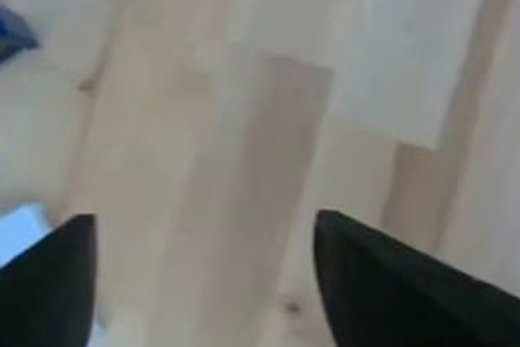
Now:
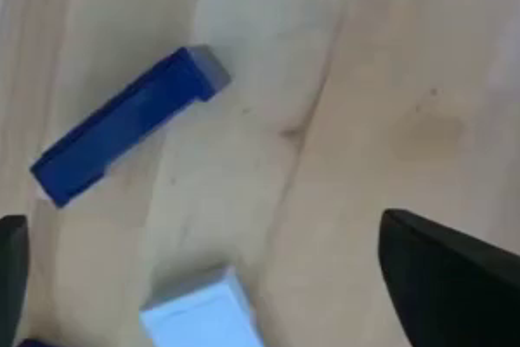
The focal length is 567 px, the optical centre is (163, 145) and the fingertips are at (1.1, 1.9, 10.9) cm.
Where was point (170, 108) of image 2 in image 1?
out of view
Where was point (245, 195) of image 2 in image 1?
[50, 140]
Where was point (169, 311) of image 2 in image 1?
out of view
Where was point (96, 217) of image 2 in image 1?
out of view
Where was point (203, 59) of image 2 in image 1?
[11, 20]
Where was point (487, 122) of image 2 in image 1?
[229, 73]
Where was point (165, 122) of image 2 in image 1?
out of view
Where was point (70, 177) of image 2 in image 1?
out of view
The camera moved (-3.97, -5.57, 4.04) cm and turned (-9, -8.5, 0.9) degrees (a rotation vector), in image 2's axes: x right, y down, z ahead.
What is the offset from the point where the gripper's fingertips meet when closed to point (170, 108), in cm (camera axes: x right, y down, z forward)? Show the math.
In image 1: out of view, so can't triangulate
Depth ≈ 18.0 cm
Right of the camera = (x − centre x) × depth / focal length = (170 − 163) × 18.0 / 567 = 0.2 cm
Down from the camera = (y − centre y) × depth / focal length = (108 − 145) × 18.0 / 567 = -1.2 cm
From the fingertips = (right, down, depth) − fingertips = (0.2, -1.2, 18.0) − (1.1, 1.9, 10.9) = (-0.9, -3.1, 7.1) cm
Between the fingers? no
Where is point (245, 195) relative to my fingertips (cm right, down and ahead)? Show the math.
In image 1: (50, 140)
Lens distortion: small
Corrected for the turn = (50, 140) rotated by (9, 8.5, -0.9) degrees = (134, 52)
Shift in y = 52 − 195 = -143 px
Pixels from centre = 52 − 145 = -93 px
Depth = (focal length × move down − pixels from centre × move ahead) / shift = (567 × (-5.57) − (-93) × 4.04) / (-143) = (-3158.19 − (-375.72)) / (-143) = -2782.47 / (-143) = 19.5 cm
Right of the camera = (x − centre x) × depth / focal length = (245 − 163) × 19.5 / 567 = 2.8 cm
Down from the camera = (y − centre y) × depth / focal length = (195 − 145) × 19.5 / 567 = 1.7 cm
From the fingertips = (right, down, depth) − fingertips = (2.8, 1.7, 19.5) − (1.1, 1.9, 10.9) = (1.7, -0.2, 8.6) cm
Between the fingers? no
